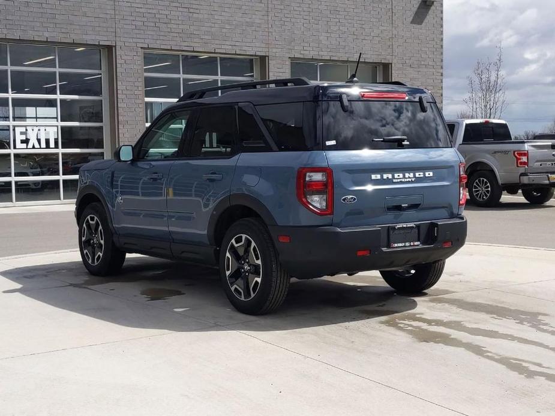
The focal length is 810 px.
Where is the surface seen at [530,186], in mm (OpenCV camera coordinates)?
(5788, -487, 18484)

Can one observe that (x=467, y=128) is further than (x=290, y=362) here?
Yes

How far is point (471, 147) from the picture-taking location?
19.2m

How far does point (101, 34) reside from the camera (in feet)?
66.6

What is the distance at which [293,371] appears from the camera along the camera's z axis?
5355mm

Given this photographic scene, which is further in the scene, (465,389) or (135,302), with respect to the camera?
(135,302)

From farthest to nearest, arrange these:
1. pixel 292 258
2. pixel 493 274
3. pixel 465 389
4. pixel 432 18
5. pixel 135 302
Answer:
pixel 432 18
pixel 493 274
pixel 135 302
pixel 292 258
pixel 465 389

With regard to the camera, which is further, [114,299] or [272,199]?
[114,299]

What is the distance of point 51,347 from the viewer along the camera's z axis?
601 centimetres

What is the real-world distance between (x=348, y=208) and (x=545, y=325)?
192 cm

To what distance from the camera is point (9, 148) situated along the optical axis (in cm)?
1983

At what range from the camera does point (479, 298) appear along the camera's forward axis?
7.84 meters

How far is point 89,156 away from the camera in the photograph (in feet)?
68.7

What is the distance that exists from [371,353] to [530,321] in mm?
1802

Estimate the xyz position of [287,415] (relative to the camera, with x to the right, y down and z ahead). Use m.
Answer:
(0.06, 1.16, 4.50)

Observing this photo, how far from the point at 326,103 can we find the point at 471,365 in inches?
98.0

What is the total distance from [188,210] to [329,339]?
2.21 meters

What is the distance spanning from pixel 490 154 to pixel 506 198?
3898mm

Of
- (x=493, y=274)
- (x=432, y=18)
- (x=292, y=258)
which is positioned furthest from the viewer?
(x=432, y=18)

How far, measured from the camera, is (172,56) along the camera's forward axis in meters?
21.9

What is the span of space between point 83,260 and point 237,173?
3.20m

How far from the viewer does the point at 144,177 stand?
839 cm

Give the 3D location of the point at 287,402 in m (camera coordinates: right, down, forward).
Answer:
(0.06, 1.14, 4.73)
